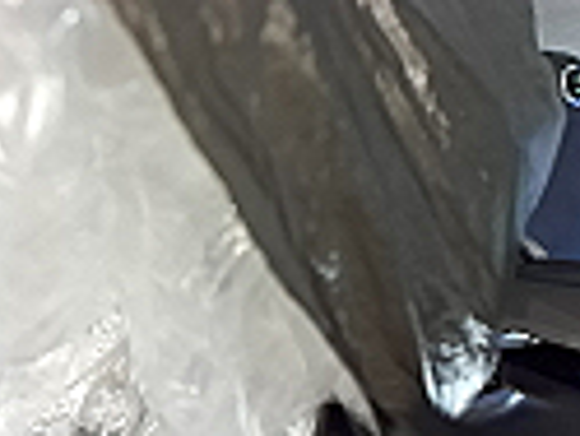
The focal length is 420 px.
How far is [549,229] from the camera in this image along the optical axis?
1.716ft

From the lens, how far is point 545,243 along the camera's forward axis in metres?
0.513

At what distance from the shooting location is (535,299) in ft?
0.832

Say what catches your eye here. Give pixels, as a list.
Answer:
- trash bag (364, 211)

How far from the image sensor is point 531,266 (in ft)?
0.887

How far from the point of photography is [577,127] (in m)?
0.564

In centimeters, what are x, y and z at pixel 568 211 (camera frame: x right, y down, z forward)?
(35.4, -0.9, 53.7)

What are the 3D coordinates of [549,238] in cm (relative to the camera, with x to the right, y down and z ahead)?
(31.9, 2.6, 52.0)

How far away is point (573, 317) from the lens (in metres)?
0.239

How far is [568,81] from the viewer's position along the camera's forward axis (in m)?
0.555

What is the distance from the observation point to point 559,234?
1.727 ft
